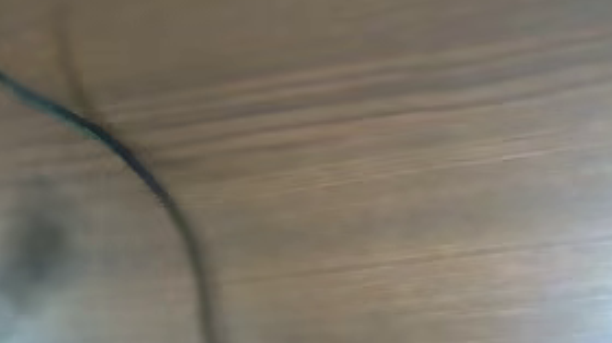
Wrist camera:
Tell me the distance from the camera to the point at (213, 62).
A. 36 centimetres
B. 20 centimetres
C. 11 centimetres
A
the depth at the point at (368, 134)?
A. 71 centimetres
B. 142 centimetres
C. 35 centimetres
C
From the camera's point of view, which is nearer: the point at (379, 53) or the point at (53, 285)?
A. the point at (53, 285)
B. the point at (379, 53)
B
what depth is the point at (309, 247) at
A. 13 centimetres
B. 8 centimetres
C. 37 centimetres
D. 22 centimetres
C
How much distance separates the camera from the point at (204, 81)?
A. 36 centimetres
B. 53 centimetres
A
